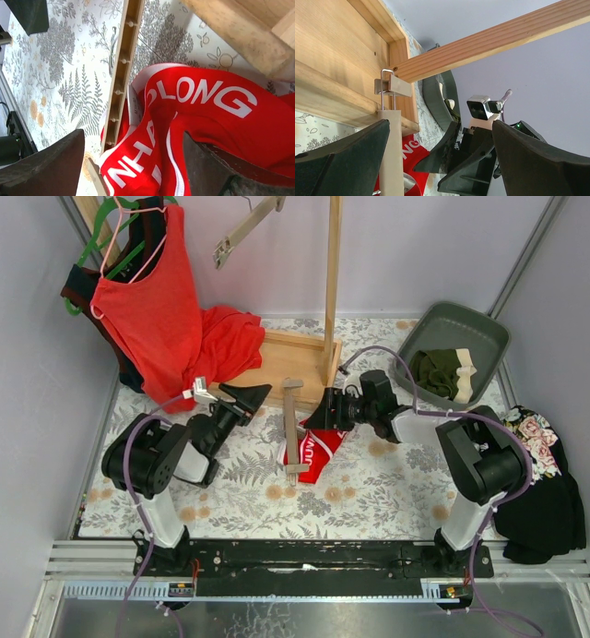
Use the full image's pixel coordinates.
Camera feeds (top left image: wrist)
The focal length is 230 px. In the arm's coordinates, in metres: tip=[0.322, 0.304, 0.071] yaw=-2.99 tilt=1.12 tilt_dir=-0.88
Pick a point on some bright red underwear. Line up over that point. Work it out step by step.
Bright red underwear: pixel (205, 109)
Where the gripper would land: (166, 129)
Error right in the image ≈ 0.035 m
Error up in the image ≈ 0.015 m
Image right, in the arm's axes = (cos(yaw), sin(yaw)) = (cos(-2.99), sin(-2.99)) = (-0.989, -0.151)
Image up, in the arm's axes = (-sin(yaw), cos(yaw)) = (0.151, -0.989)
Move = error right × image right + error up × image up = 0.035 × (-0.989, -0.151) + 0.015 × (0.151, -0.989) = (-0.032, -0.020) m
Target = tip + move = (0.322, 0.304) + (-0.032, -0.020) = (0.290, 0.284) m
Length of the move = √((-0.032)² + (-0.020)²) = 0.038 m
Already lined up (within 0.02 m)? 0.038 ≥ 0.02, so no
